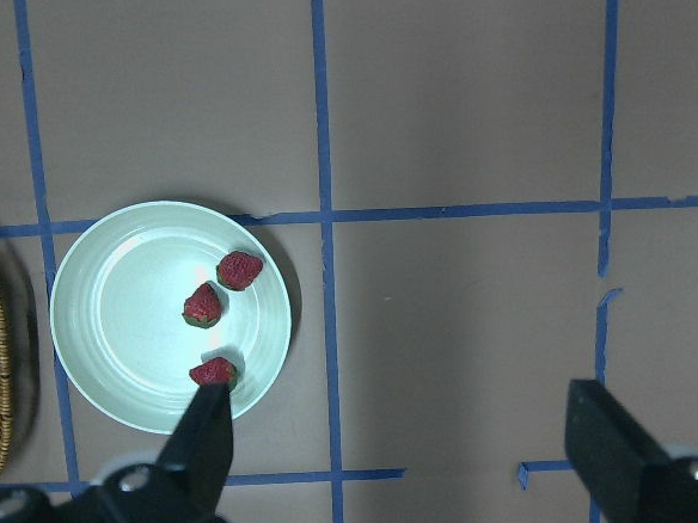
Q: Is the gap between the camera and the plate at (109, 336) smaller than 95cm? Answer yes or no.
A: Yes
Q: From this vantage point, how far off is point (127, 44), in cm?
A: ~45.0cm
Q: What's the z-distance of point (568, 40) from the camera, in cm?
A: ~45.0cm
